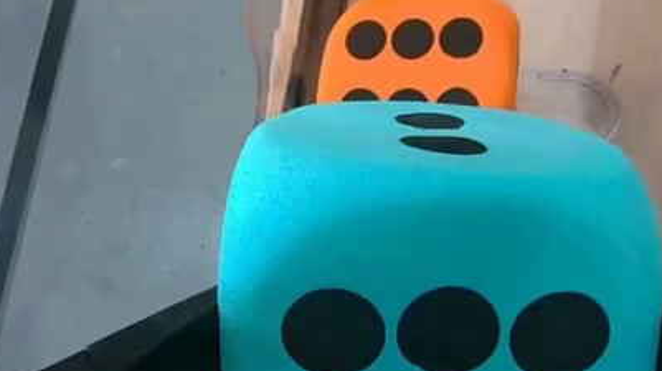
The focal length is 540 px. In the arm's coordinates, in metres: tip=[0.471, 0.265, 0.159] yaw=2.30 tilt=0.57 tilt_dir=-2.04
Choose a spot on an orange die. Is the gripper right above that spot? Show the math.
Orange die: pixel (418, 46)
Where the gripper would land: (438, 302)
Offset right in the image ≈ -0.018 m
Offset up in the image ≈ 0.099 m
Image right, in the arm's axes = (cos(yaw), sin(yaw)) = (cos(2.30), sin(2.30)) = (-0.666, 0.746)
Image up, in the arm's axes = (-sin(yaw), cos(yaw)) = (-0.746, -0.666)
Move = offset right × image right + offset up × image up = -0.018 × (-0.666, 0.746) + 0.099 × (-0.746, -0.666) = (-0.062, -0.079) m
Target = tip + move = (0.471, 0.265) + (-0.062, -0.079) = (0.409, 0.186) m
Distance to move = √((-0.062)² + (-0.079)²) = 0.100 m
Lined up (within 0.02 m)? 0.100 ≥ 0.02, so no
